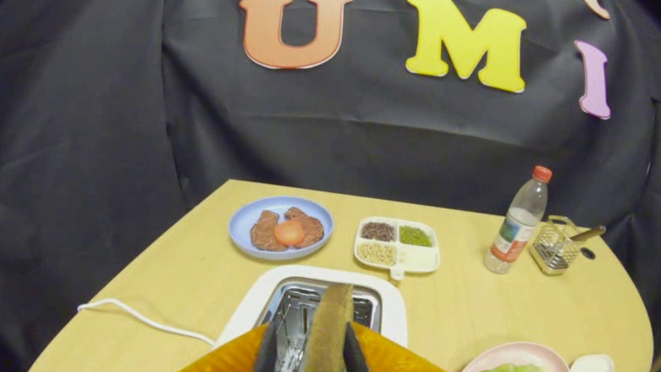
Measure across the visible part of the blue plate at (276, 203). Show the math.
Real size ≈ 20.0 cm
Edges: (228, 228), (333, 228)
Size in pixels = 333 − 228 = 105 px
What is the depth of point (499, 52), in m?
0.51
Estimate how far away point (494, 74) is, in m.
0.56
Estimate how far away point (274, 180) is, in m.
0.83
